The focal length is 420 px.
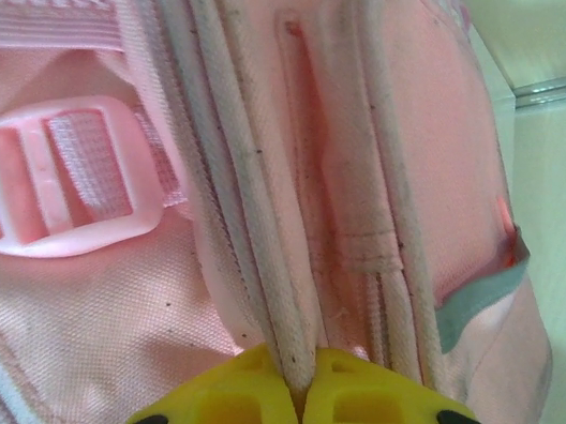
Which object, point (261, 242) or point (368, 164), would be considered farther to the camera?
point (368, 164)

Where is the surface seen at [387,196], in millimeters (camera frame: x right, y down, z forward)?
(24, -4, 95)

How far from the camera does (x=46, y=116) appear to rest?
0.10 metres

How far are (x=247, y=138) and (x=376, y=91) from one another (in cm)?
4.0

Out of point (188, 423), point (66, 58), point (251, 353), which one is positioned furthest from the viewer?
point (66, 58)

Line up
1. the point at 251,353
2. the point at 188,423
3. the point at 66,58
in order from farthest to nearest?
the point at 66,58 > the point at 251,353 > the point at 188,423

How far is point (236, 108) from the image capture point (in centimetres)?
7.2

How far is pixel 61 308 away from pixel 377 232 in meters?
0.08

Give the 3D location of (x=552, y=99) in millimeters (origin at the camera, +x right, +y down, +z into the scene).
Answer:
(451, -189, 684)

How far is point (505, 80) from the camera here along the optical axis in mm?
657

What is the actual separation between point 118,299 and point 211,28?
74mm

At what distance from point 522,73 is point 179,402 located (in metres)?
0.78

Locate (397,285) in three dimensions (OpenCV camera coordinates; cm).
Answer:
(2.5, 1.6, 9.2)

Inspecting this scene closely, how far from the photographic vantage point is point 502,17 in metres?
0.57

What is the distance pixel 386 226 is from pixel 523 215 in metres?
0.69

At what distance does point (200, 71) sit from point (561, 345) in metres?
0.70

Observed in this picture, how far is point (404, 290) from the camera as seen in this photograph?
0.09m

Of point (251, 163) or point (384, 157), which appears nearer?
point (251, 163)

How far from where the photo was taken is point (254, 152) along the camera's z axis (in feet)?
0.24

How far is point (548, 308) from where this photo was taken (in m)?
0.61

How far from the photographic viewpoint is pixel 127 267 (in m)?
0.11

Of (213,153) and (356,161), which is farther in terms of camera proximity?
(356,161)

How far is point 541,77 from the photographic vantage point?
68.1cm
